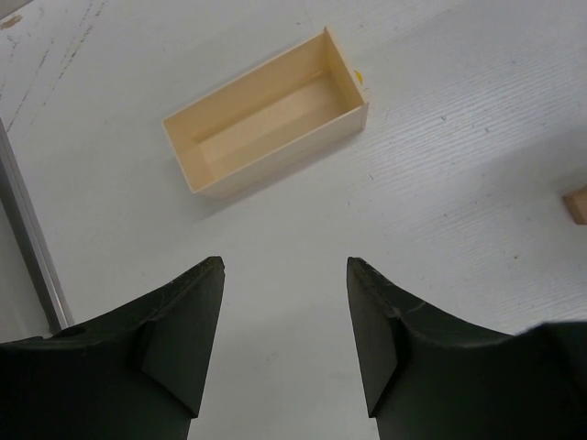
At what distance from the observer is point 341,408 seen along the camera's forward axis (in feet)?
1.174

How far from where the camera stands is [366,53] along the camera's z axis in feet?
1.177

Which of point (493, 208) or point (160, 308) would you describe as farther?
point (493, 208)

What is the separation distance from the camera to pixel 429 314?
0.084 m

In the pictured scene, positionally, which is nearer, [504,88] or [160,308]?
[160,308]

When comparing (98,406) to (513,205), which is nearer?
(98,406)

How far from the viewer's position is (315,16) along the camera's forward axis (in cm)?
36.8

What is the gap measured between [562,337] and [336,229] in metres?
0.329

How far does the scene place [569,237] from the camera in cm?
32.6

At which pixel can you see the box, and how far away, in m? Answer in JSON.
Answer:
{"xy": [266, 115], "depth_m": 0.373}

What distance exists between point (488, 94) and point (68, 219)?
1.541 feet

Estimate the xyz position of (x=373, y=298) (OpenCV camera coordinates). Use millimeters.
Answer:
(21, 20, 97)

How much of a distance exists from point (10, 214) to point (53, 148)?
0.116 meters

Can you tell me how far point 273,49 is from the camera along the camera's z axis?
37.4cm

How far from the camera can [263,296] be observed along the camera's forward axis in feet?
1.225

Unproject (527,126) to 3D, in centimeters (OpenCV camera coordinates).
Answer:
(21.7, -9.2, 33.3)

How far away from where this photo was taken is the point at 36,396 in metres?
0.049

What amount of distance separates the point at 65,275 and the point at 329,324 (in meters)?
0.309
